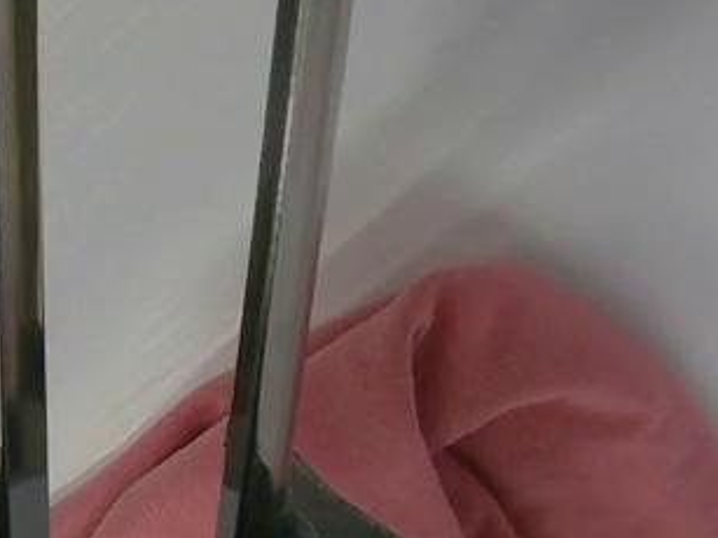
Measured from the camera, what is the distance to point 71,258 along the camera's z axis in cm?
20.6

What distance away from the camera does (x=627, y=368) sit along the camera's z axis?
0.714 ft

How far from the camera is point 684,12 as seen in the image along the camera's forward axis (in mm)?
203

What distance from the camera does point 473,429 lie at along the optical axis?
199mm

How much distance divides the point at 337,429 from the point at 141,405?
0.06 metres

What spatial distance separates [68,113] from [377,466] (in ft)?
0.29

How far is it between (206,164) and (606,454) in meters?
0.10

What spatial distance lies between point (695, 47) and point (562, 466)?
8.6 centimetres

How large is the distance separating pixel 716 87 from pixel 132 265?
4.65 inches

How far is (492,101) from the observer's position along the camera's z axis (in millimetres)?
205

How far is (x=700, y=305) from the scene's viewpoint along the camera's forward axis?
236mm

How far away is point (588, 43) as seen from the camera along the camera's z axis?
0.666 feet

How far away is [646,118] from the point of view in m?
0.21

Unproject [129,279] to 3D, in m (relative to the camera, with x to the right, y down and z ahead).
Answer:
(-0.049, 0.002, 0.211)

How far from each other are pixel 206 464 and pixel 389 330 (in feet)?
0.16

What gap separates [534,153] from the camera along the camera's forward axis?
0.21m

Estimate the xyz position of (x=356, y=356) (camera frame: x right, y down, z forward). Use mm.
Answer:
(-1, 17, 195)

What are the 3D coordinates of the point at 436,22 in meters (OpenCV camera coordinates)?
(0.013, -0.045, 0.196)
